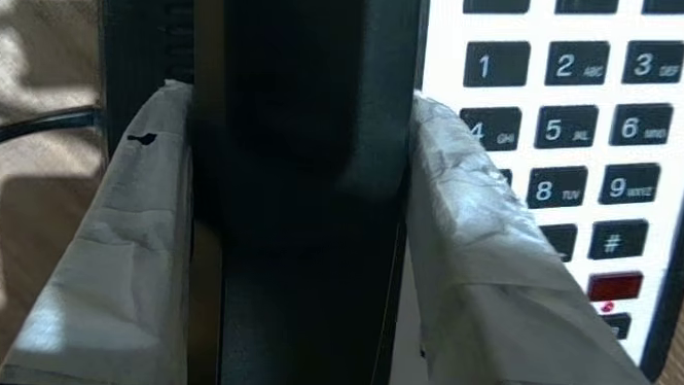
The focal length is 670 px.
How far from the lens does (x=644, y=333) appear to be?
7.83 inches

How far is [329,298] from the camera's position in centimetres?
10.3

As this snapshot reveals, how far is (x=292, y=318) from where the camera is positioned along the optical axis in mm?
102

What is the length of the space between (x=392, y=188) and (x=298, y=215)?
0.014m

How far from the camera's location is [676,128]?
18.7cm

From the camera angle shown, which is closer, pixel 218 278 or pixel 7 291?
pixel 218 278

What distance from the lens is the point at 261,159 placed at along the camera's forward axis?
0.298 ft

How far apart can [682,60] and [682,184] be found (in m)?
0.032

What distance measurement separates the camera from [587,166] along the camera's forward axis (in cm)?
18.1

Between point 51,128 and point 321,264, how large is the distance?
0.369 ft

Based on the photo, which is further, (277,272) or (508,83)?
(508,83)

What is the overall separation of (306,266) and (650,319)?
133mm

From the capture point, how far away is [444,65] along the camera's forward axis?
6.36 inches

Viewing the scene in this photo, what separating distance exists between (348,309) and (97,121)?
103mm

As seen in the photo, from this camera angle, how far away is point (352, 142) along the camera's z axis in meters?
0.093

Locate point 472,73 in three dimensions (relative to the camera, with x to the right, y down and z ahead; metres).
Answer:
(0.031, -0.028, 0.166)

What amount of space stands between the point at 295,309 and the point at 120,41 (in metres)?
0.068

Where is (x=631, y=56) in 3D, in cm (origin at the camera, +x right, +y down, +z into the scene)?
(7.0, -3.4, 17.7)

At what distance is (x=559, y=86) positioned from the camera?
0.173 meters

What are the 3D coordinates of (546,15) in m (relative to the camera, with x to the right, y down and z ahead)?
(0.048, -0.042, 0.168)
